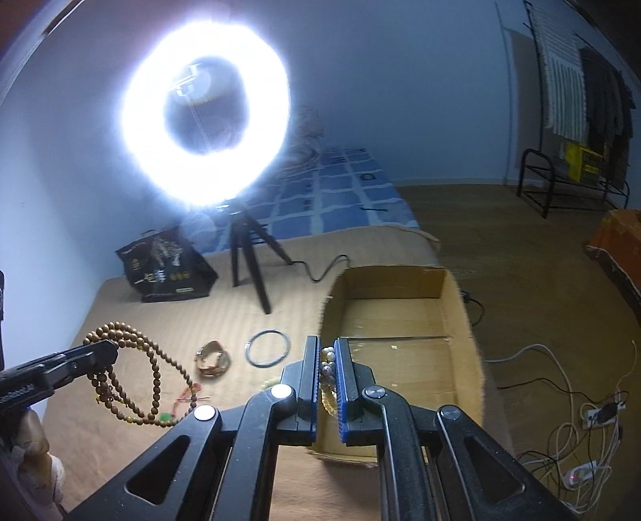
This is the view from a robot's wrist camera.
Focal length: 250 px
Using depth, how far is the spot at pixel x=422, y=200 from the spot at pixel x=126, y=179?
156.3 centimeters

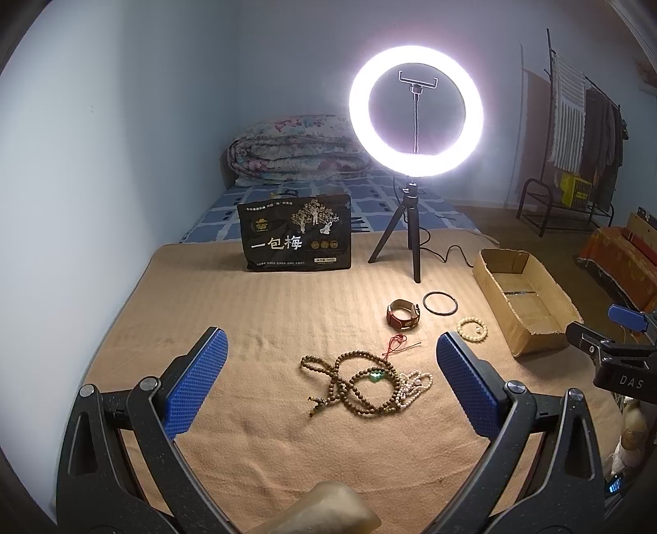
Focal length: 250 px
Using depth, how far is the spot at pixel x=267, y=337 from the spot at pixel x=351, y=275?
23.1 centimeters

